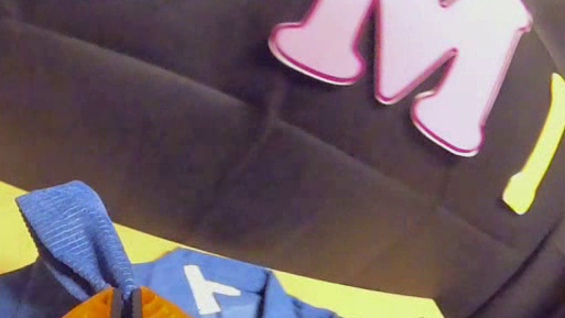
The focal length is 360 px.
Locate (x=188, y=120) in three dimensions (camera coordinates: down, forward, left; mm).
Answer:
(-52, 400, 108)

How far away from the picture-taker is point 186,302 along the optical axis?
383 millimetres

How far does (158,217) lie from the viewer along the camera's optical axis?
0.466 metres

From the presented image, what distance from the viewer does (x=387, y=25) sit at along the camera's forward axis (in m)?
0.396

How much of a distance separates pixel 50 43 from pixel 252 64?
0.759 feet

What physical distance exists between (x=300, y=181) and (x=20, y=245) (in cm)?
37.5

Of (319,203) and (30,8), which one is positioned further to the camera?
(319,203)

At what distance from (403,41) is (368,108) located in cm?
11.0

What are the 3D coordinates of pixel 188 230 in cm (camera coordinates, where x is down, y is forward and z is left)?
(11.9, 49.1, 13.2)

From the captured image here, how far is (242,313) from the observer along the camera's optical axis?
412 mm

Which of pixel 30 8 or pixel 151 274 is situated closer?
pixel 30 8

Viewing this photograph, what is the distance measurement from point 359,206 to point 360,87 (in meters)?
0.199

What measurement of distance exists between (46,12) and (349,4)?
0.343m

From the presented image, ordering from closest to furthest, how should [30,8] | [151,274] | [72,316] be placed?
1. [72,316]
2. [30,8]
3. [151,274]

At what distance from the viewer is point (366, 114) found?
0.452 m

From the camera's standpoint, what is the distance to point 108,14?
312 mm

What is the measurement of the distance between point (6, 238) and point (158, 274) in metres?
0.202

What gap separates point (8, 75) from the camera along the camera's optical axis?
30.8 cm

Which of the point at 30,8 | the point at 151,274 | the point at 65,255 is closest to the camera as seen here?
the point at 65,255

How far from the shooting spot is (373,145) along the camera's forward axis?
477 millimetres

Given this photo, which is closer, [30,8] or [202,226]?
[30,8]

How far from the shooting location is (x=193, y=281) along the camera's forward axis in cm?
42.4

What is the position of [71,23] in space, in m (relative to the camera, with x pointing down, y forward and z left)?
(-0.174, 0.304, 0.212)
